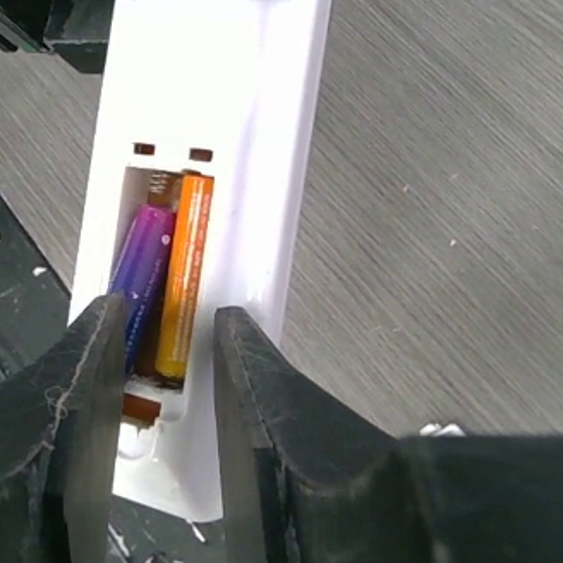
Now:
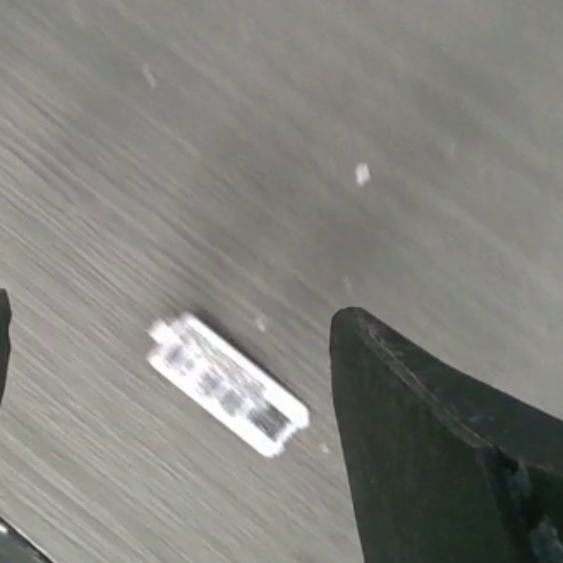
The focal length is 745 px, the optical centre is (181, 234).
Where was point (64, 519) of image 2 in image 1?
out of view
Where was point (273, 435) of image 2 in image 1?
hidden
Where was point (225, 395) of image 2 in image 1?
hidden
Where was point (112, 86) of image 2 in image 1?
[421, 241]
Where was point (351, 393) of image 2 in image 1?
on the gripper
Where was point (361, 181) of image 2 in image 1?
out of view
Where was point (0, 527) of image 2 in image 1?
hidden
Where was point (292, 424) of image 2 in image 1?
hidden
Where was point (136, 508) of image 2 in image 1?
out of view
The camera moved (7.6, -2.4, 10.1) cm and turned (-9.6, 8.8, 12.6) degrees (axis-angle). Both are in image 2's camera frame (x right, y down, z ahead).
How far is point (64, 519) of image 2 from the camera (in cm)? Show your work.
Same point in image 1: out of view, so can't triangulate
Estimated depth ≈ 28.7 cm
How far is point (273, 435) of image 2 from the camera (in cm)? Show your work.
Same point in image 1: hidden, so can't triangulate
Estimated depth ≈ 26.4 cm
